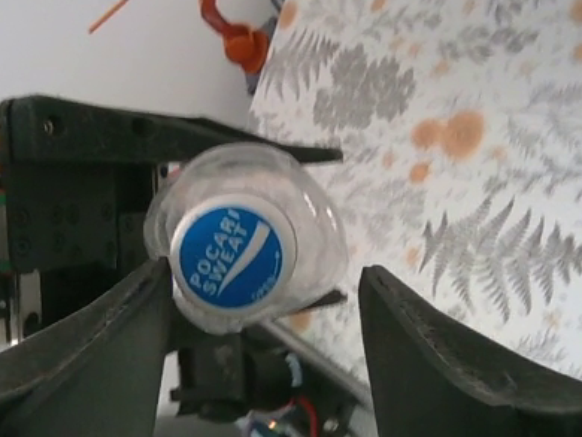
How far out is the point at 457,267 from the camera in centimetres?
51.9

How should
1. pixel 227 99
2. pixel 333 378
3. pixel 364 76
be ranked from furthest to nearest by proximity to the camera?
pixel 227 99 → pixel 364 76 → pixel 333 378

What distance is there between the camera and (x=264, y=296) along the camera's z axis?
0.453 feet

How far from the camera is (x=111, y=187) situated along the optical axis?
0.766 feet

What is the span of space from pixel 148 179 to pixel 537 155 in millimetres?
345

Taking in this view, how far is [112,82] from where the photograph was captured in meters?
0.774

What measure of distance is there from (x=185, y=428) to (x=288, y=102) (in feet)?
1.508

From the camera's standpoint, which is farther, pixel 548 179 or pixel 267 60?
pixel 267 60

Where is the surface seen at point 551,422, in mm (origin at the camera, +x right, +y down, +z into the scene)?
(22, 17, 50)

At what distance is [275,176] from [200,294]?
0.049 metres

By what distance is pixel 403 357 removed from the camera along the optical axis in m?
0.101

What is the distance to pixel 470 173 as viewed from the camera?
526 mm

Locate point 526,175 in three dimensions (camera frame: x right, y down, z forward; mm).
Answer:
(192, -36, 485)

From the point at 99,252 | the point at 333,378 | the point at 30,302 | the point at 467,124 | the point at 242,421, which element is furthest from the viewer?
the point at 242,421

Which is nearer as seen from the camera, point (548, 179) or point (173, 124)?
point (173, 124)

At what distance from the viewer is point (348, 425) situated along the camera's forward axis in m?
0.581

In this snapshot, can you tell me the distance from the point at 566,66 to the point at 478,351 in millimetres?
454

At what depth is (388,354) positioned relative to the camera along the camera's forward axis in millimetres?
113

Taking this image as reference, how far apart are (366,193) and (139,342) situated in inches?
20.63

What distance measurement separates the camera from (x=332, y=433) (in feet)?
1.904

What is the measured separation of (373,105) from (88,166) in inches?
18.14

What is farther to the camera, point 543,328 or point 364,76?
point 364,76

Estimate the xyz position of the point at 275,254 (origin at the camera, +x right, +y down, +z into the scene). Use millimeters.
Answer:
(-4, 8, 137)
